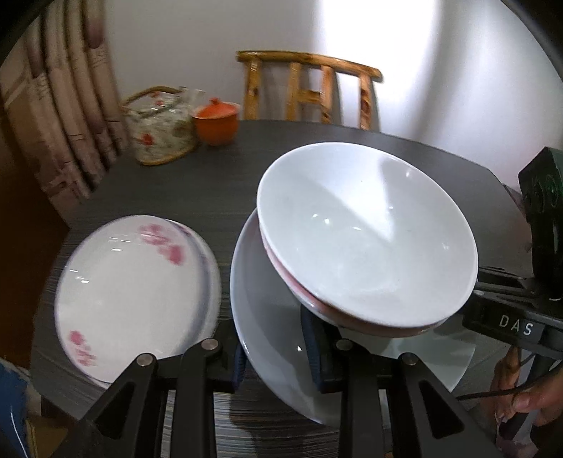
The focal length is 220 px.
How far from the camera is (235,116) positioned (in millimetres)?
337

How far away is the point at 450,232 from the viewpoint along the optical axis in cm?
9.9

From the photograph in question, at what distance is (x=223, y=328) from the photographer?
8.6 centimetres

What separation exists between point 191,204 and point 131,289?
13.8cm

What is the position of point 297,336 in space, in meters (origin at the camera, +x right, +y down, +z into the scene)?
(0.008, 0.049, 0.091)

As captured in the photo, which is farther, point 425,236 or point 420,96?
point 420,96

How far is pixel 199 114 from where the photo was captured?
1.060ft

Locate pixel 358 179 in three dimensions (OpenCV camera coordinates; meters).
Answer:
(0.049, -0.032, 0.131)

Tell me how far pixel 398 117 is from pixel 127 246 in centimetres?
78.3

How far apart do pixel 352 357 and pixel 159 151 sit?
390mm

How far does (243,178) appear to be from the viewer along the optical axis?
0.312 metres

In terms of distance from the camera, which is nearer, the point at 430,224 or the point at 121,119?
the point at 430,224

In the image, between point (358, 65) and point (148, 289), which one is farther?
point (358, 65)

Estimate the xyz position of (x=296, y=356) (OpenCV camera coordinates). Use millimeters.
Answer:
(7, 56, 84)

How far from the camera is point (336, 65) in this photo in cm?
46.4

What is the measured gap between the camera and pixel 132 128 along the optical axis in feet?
0.950

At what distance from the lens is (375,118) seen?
0.605 meters

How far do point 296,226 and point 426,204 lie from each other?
8.7 cm

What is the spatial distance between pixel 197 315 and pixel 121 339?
3.85 inches

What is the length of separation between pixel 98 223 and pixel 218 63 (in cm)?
54.8

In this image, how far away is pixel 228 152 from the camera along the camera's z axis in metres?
0.360

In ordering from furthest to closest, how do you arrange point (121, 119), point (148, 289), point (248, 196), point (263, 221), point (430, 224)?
point (121, 119) > point (248, 196) > point (148, 289) > point (430, 224) > point (263, 221)

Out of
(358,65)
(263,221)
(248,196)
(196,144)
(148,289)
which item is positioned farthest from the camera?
(358,65)
